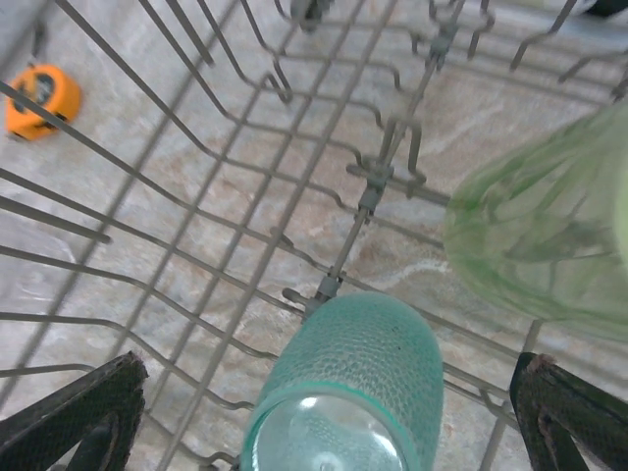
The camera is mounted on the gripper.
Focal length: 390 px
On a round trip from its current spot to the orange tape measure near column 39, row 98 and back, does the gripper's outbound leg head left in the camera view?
Yes
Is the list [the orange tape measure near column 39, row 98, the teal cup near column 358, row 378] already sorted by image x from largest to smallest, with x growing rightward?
No
